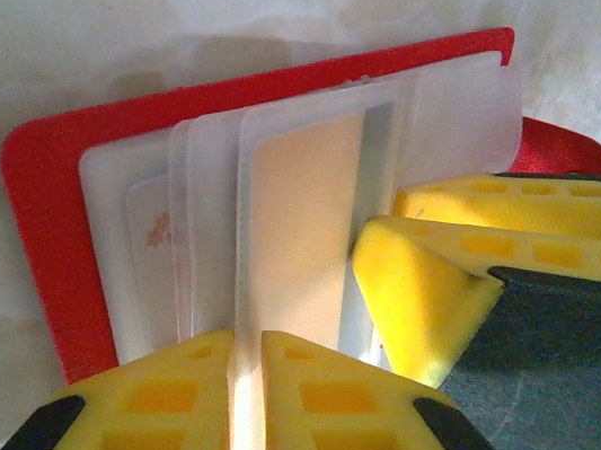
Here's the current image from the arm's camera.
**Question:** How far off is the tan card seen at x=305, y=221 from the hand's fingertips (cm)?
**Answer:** 3.2 cm

